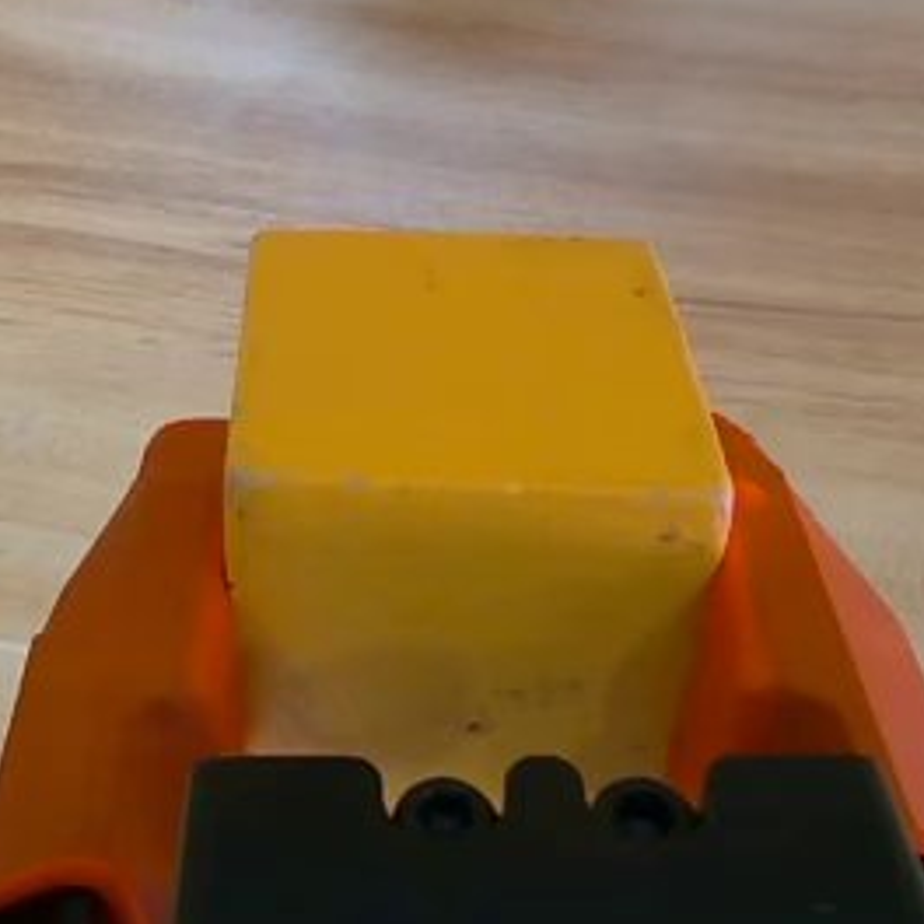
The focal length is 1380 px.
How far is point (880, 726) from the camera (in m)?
0.100
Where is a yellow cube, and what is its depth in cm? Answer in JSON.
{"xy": [470, 428], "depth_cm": 12.4}
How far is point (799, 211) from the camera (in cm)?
22.9
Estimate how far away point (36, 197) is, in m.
0.234
